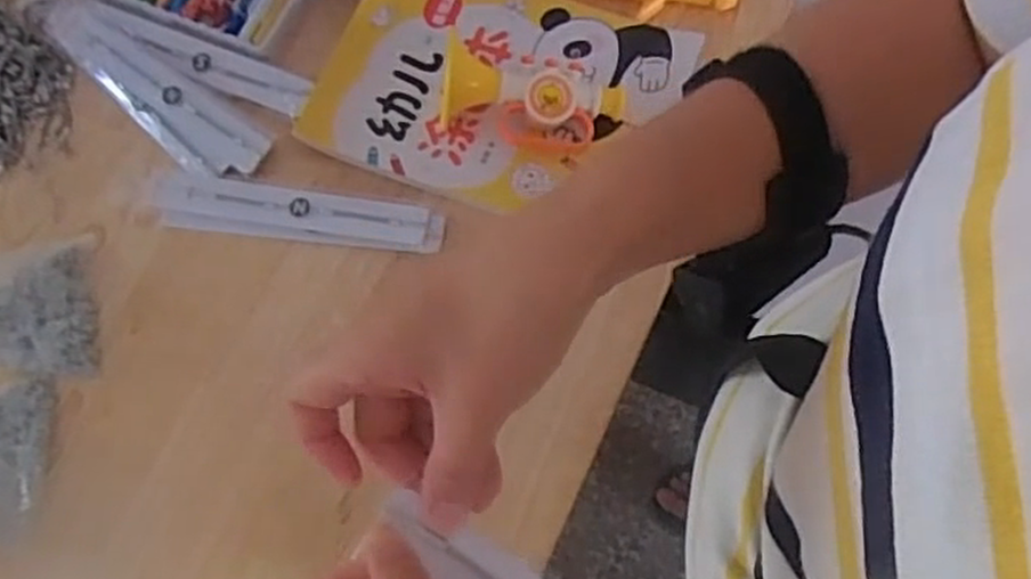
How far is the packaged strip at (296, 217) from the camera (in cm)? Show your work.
Edge pixels: (149, 195), (443, 238)
True span ~ 21.4 cm
Span in pixels = sqrt((443 - 149)**2 + (238 - 195)**2) = 297 px
Focal length ~ 890 px
Distance from the camera = focal length * true span / span in pixels = 890 * 21.4 / 297 = 64.1 cm
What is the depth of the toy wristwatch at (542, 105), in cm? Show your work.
Edge pixels: (498, 105), (593, 105)
True span ~ 6.7 cm
Span in pixels = 593 - 498 = 95 px
Distance from the camera = focal length * true span / span in pixels = 890 * 6.7 / 95 = 62.8 cm
